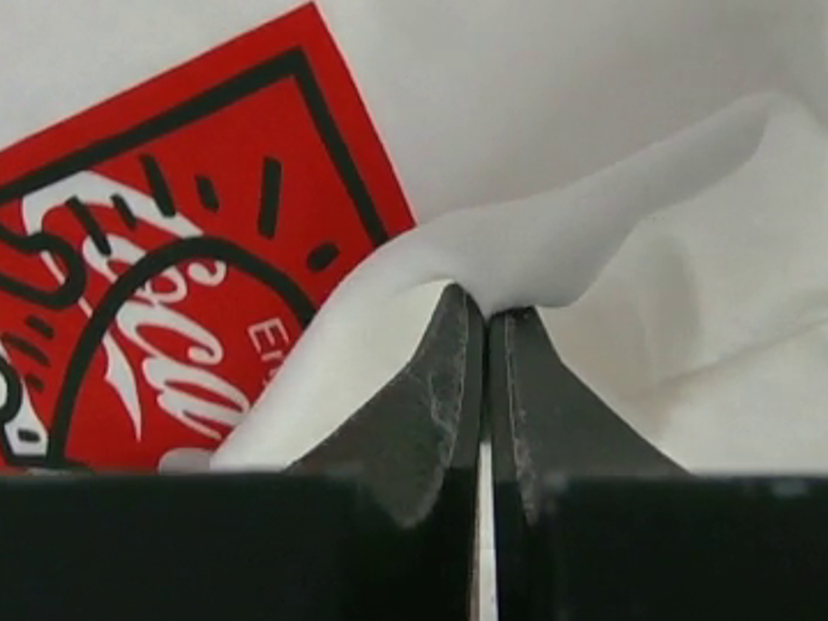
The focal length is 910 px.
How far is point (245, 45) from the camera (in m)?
0.252
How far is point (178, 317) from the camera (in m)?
0.290
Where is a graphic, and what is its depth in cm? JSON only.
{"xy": [123, 273], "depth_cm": 29.2}
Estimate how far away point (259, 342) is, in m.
0.284
